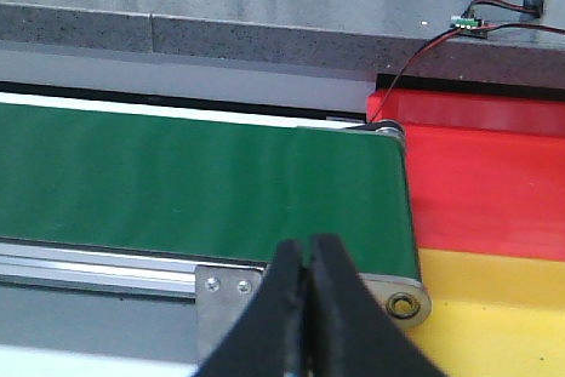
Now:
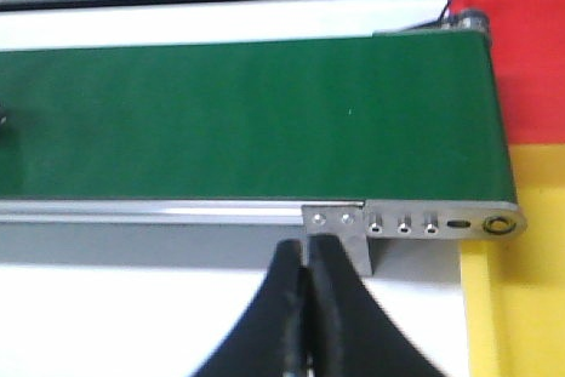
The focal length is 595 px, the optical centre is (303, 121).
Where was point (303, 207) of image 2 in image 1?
[197, 268]
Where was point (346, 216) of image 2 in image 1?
[243, 282]
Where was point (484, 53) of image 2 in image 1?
[399, 157]
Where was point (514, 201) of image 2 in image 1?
[419, 280]
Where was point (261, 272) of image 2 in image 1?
[136, 356]
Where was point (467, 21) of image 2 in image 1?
[385, 129]
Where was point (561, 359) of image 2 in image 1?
out of view
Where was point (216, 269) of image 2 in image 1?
[84, 349]
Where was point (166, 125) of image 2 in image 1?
[64, 177]
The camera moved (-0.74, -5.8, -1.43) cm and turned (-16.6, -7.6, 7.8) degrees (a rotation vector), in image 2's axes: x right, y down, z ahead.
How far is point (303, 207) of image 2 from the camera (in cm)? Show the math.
Match in image 1: (197, 268)
Lens distortion: small
Corrected for the turn = (197, 268) rotated by (16.6, 7.6, -7.8) degrees = (288, 99)
Parallax in y = 99 − 207 = -108 px
Pixels from centre = 99 − 121 = -22 px
Depth = (focal length × move down − pixels from centre × move ahead) ÷ parallax = (595 × (-5.8) − (-22) × (-1.43)) ÷ (-108) = (-3451 − 31.46) ÷ (-108) = -3482.46 ÷ (-108) = 32.2 cm
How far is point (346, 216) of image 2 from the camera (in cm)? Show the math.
Match in image 1: (243, 282)
Lens distortion: small
Corrected for the turn = (243, 282) rotated by (16.6, 7.6, -7.8) degrees = (333, 107)
Parallax in y = 107 − 216 = -109 px
Pixels from centre = 107 − 121 = -14 px
Depth = (focal length × move down − pixels from centre × move ahead) ÷ parallax = (595 × (-5.8) − (-14) × (-1.43)) ÷ (-109) = (-3451 − 20.02) ÷ (-109) = -3471.02 ÷ (-109) = 31.8 cm
